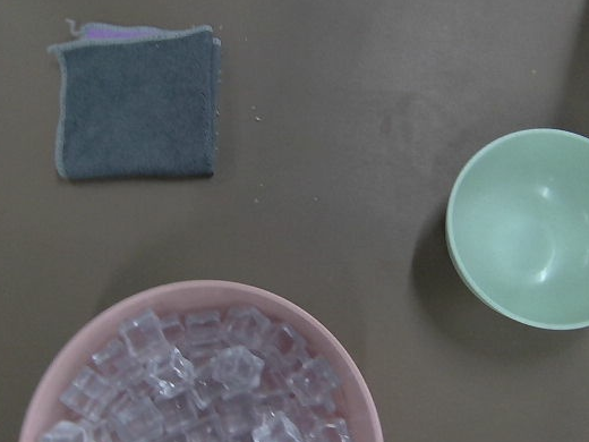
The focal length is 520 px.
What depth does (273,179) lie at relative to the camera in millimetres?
414

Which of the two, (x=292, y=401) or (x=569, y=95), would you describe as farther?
(x=569, y=95)

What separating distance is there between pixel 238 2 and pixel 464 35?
7.50 inches

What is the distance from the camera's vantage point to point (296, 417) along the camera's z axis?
32.1 centimetres

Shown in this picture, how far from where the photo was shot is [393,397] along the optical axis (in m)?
0.373

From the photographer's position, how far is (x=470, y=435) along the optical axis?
366 millimetres

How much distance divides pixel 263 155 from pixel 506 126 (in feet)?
0.637

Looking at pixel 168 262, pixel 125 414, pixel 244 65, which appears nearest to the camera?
pixel 125 414

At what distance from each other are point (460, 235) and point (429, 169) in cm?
6.7

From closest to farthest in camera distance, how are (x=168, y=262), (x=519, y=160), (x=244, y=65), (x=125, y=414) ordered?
1. (x=125, y=414)
2. (x=519, y=160)
3. (x=168, y=262)
4. (x=244, y=65)

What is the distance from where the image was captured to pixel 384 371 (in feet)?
1.239

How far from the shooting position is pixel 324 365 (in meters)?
0.319

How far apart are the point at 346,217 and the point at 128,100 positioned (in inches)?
7.75

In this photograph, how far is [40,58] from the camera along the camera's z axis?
44.2 centimetres

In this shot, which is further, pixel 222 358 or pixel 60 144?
pixel 60 144

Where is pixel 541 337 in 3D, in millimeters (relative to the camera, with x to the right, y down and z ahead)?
(181, 85, 380)

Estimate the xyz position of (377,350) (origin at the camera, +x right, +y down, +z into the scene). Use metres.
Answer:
(0.061, 0.095, 0.381)

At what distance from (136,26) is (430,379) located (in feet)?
1.194

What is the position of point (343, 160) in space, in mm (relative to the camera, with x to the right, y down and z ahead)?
(39, -48, 415)

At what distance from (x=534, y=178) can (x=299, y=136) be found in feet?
0.588

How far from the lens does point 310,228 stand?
0.404m

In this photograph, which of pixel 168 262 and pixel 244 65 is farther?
pixel 244 65

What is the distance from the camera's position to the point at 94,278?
400 mm
